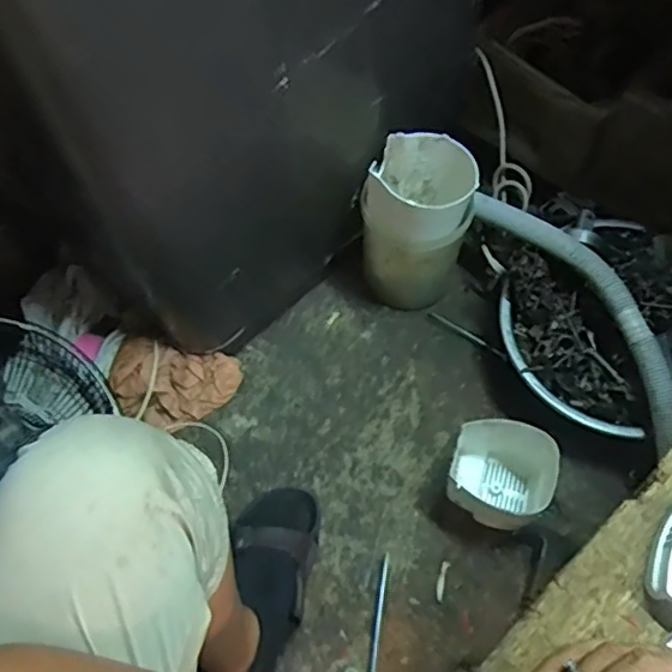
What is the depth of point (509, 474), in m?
0.741
